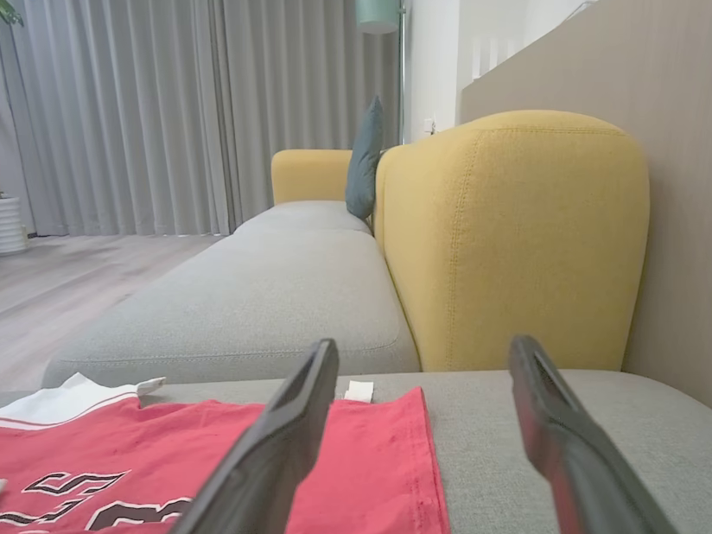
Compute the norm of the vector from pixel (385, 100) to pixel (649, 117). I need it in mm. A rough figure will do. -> 3293
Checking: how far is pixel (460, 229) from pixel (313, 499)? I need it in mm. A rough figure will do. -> 392
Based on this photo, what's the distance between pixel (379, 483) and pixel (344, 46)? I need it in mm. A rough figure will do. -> 3826
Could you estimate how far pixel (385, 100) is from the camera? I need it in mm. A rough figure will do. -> 3688
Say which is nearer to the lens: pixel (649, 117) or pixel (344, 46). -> pixel (649, 117)
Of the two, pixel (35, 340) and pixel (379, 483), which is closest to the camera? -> pixel (379, 483)
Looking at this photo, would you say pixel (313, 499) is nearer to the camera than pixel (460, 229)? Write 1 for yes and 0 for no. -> 1
